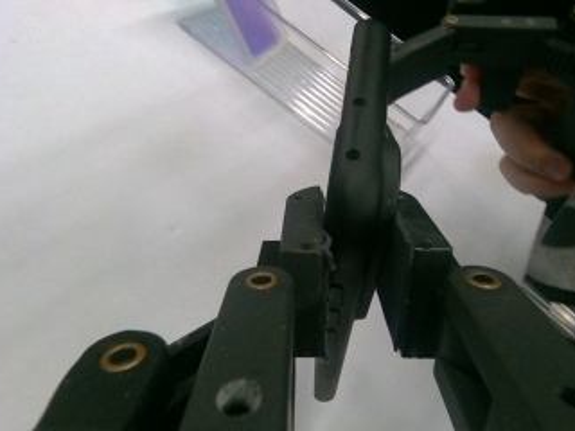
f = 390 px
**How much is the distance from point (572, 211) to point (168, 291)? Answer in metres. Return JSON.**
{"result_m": 0.212}

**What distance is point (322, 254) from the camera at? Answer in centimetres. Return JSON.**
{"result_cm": 7.9}

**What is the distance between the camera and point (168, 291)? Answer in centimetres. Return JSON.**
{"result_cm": 24.4}

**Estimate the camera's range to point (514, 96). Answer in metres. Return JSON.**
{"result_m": 0.193}

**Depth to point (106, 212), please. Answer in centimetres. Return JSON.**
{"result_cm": 25.9}

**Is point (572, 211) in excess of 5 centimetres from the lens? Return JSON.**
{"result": true}

